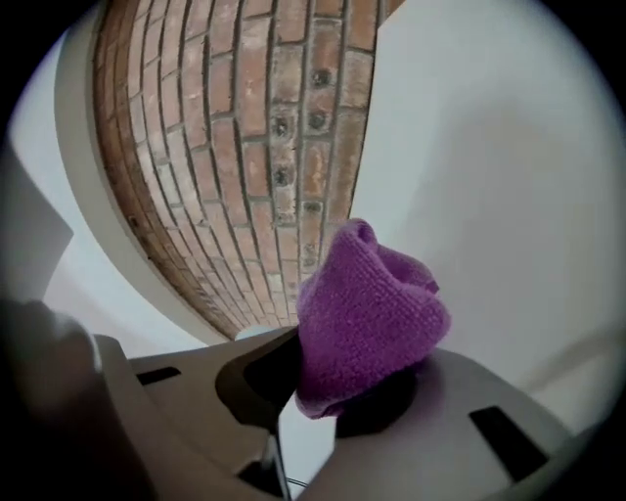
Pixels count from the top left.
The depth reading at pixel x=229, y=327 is 80.9 centimetres.
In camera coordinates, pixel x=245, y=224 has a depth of 34.4 centimetres.
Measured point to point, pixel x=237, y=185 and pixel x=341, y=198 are 23.0 centimetres apart.
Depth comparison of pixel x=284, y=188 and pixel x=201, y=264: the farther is pixel x=201, y=264.
